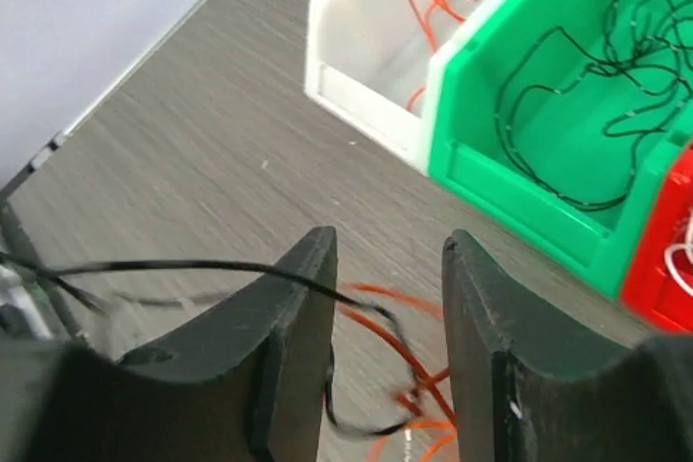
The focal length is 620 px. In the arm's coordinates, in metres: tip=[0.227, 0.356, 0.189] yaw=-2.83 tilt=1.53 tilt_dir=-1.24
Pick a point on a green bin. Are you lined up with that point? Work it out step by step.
Green bin: pixel (596, 67)
Spot straight below the gripper: (539, 423)
Gap right in the picture: about 0.063 m
Gap up in the picture: about 0.193 m
Picture right, in the arm's axes = (cos(yaw), sin(yaw)) = (cos(-2.83), sin(-2.83)) = (-0.952, -0.307)
Picture up, in the arm's axes = (-sin(yaw), cos(yaw)) = (0.307, -0.952)
Move = gap right * picture right + gap up * picture up = 0.063 * (-0.952, -0.307) + 0.193 * (0.307, -0.952) = (-0.001, -0.203) m
Target = tip + move = (0.227, 0.356) + (-0.001, -0.203) = (0.226, 0.153) m
Distance to move = sqrt((-0.001)^2 + (-0.203)^2) = 0.203 m
Lined up (within 0.02 m)? 0.203 >= 0.02, so no
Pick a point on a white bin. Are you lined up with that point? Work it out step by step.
White bin: pixel (369, 59)
Spot straight below the gripper: (539, 423)
Gap right in the picture: about -0.079 m
Gap up in the picture: about 0.241 m
Picture right, in the arm's axes = (cos(yaw), sin(yaw)) = (cos(-2.83), sin(-2.83)) = (-0.952, -0.307)
Picture up, in the arm's axes = (-sin(yaw), cos(yaw)) = (0.307, -0.952)
Move = gap right * picture right + gap up * picture up = -0.079 * (-0.952, -0.307) + 0.241 * (0.307, -0.952) = (0.149, -0.205) m
Target = tip + move = (0.227, 0.356) + (0.149, -0.205) = (0.376, 0.151) m
Distance to move = sqrt(0.149^2 + (-0.205)^2) = 0.253 m
Lined up (within 0.02 m)? 0.253 >= 0.02, so no
